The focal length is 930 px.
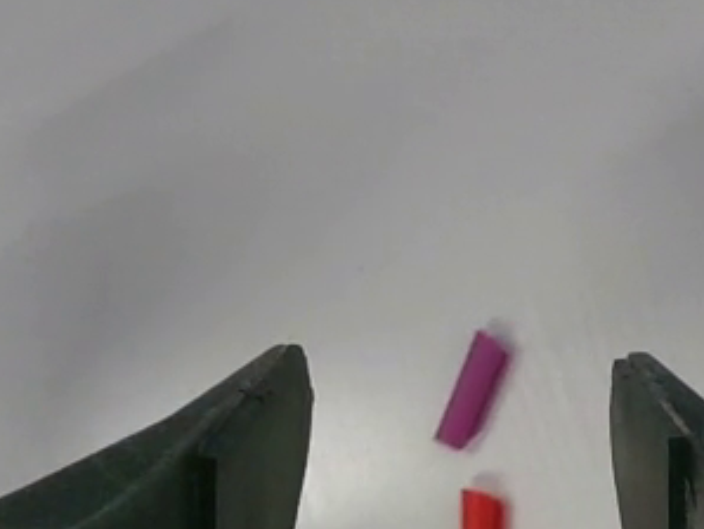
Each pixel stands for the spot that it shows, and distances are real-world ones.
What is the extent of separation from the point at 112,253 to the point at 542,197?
0.190m

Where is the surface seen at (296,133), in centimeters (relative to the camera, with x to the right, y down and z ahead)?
(-2.2, -5.5, 39.5)

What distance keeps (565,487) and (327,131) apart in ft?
0.572

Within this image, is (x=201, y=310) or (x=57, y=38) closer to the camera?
(x=201, y=310)

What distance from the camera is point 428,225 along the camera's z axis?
0.355 meters

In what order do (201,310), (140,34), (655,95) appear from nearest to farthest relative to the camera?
(655,95) < (201,310) < (140,34)

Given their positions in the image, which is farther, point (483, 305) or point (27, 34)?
point (27, 34)

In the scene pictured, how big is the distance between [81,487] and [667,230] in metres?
0.260

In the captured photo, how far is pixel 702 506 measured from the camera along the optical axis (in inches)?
3.27

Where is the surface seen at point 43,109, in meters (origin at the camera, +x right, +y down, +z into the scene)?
(-0.142, -0.073, 0.461)

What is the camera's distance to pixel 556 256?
0.330m

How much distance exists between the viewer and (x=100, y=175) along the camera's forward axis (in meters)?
0.433

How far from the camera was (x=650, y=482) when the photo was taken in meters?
0.111

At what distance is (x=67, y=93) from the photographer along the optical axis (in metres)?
0.457

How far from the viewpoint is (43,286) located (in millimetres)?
428

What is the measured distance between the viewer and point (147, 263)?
40.8 cm

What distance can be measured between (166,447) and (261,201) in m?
0.292

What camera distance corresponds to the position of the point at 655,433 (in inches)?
4.20

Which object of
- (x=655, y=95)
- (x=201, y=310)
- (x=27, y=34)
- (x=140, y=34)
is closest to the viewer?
(x=655, y=95)

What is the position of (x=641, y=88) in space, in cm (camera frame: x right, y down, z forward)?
(10.7, -6.5, 33.3)

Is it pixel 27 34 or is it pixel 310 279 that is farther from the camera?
pixel 27 34

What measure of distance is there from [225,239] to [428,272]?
9.2 centimetres
